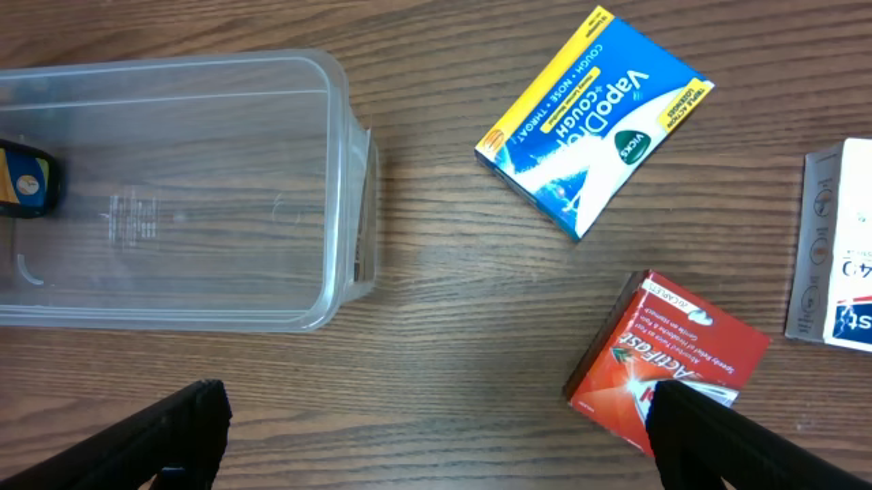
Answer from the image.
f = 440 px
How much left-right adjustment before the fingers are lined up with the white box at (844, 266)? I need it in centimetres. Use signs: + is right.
20.4

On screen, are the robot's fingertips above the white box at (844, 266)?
no

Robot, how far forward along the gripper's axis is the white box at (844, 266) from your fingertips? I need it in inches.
4.8

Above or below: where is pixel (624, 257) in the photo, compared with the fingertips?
above

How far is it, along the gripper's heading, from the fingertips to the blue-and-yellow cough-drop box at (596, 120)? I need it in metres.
0.184

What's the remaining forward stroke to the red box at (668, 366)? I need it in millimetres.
112

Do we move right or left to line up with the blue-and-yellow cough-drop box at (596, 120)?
right

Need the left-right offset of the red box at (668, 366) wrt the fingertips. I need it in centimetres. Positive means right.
12.3

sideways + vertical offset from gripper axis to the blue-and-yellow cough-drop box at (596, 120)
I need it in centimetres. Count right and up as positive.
9.1, 3.1

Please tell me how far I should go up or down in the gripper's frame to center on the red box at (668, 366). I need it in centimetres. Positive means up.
-8.4

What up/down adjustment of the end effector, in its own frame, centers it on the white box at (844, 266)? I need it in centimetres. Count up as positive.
-3.0

